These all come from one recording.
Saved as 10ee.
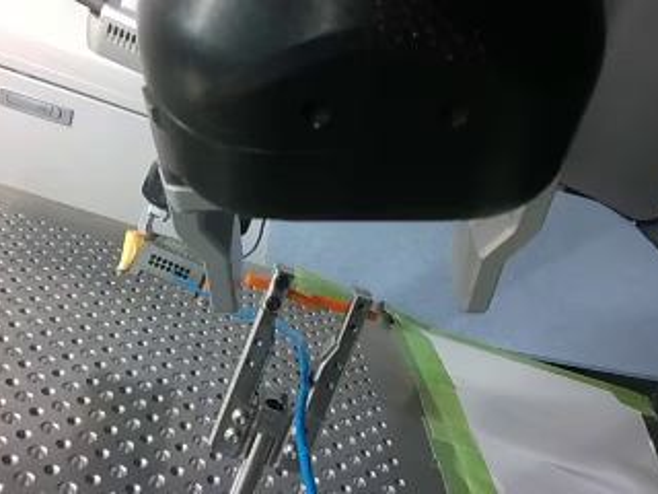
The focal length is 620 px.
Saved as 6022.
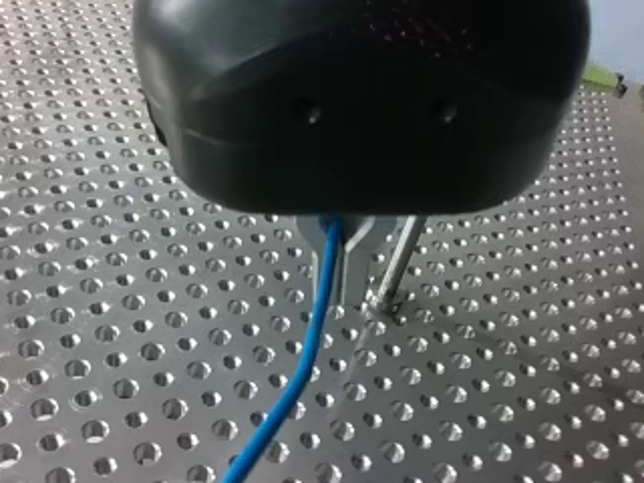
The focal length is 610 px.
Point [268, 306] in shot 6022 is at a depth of 0.277 m.
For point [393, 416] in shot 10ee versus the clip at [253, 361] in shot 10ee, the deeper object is point [393, 416] in shot 10ee.
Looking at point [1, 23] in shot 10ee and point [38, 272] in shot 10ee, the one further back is point [1, 23] in shot 10ee.
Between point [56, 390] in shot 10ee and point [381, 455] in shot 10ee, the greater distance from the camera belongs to point [381, 455] in shot 10ee.
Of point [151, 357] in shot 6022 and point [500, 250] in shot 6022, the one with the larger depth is point [500, 250] in shot 6022.
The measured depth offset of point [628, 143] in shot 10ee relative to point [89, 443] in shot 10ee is 0.795 m.
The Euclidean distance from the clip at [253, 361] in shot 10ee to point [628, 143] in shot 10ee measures 1.101 m.
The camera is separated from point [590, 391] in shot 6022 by 0.278 m.
